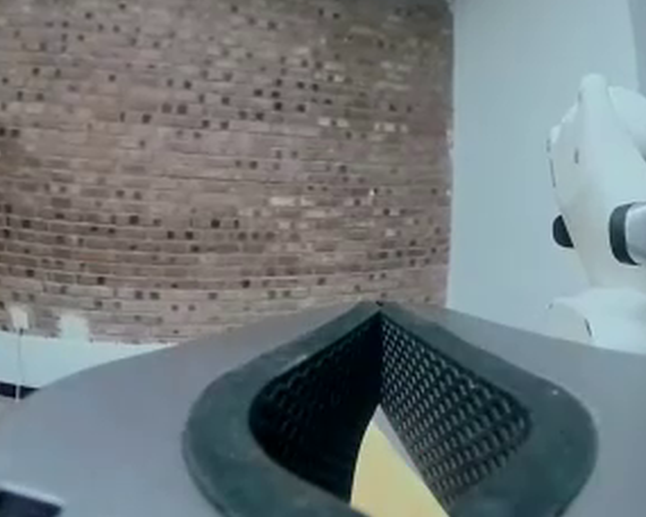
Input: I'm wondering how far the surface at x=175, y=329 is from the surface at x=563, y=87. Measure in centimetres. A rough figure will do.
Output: 206
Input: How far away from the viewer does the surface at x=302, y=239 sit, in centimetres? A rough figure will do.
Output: 174
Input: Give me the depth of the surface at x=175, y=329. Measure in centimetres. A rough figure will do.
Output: 170
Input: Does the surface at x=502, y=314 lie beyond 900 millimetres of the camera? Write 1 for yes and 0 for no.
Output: 1
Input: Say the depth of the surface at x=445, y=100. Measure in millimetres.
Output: 1740
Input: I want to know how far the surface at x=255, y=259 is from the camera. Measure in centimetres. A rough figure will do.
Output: 170
